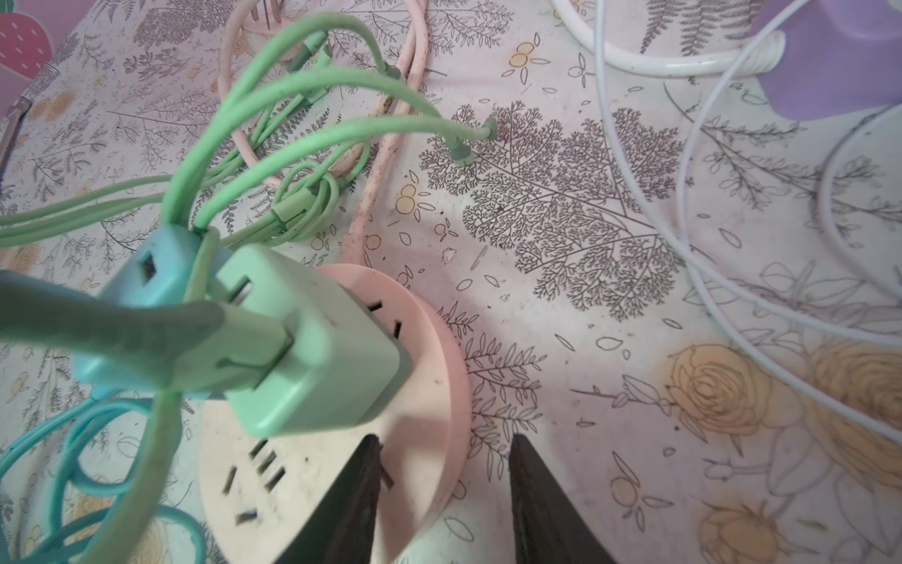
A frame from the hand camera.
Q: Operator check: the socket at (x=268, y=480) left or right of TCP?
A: left
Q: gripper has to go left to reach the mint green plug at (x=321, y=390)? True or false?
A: true
